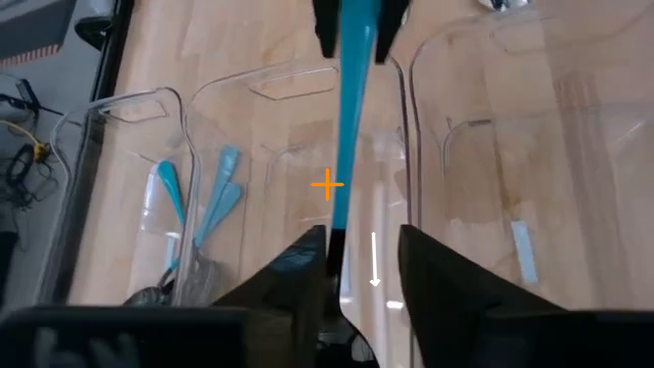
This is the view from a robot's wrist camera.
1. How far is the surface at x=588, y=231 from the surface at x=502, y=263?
About 0.060 m apart.
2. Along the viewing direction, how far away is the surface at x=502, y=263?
Looks like 0.241 m.
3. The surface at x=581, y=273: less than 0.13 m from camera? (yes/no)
No.
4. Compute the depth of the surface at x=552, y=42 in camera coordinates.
Estimated at 0.269 m.
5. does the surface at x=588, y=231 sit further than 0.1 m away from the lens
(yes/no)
Yes.
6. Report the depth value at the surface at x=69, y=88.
It's roughly 2.225 m from the lens.
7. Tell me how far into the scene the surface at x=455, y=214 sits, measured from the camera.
It's about 0.263 m away.
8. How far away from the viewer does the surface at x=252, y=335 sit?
The surface at x=252, y=335 sits about 0.038 m away.
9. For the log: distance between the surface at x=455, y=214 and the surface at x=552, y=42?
approx 0.163 m
